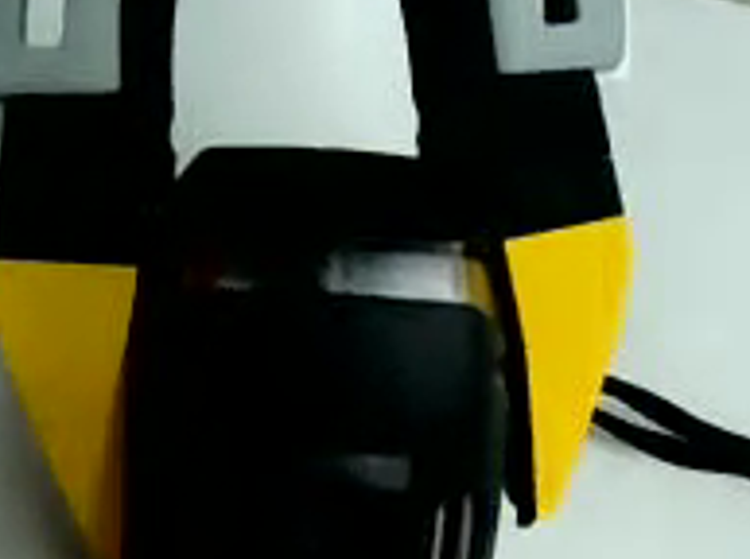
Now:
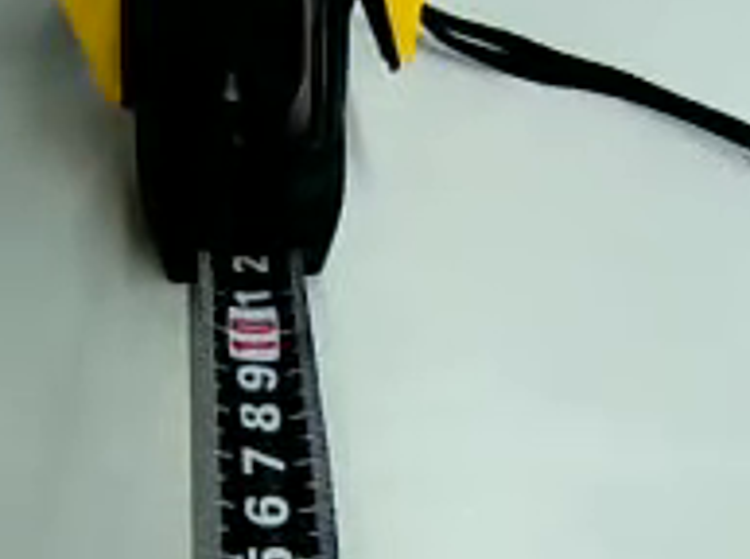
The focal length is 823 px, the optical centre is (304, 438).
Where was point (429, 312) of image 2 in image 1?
out of view
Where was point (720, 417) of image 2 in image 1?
out of view
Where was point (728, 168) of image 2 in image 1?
out of view
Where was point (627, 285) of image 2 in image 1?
out of view
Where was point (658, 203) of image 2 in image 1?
out of view
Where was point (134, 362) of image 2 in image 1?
out of view
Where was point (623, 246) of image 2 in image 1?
out of view
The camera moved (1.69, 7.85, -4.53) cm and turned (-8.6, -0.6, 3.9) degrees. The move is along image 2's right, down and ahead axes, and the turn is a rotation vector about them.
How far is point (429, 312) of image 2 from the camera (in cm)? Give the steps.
Match in image 1: out of view, so can't triangulate
Depth by eye ≈ 17.7 cm
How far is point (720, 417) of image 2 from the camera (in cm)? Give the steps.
Match in image 1: out of view, so can't triangulate
Depth by eye ≈ 16.4 cm
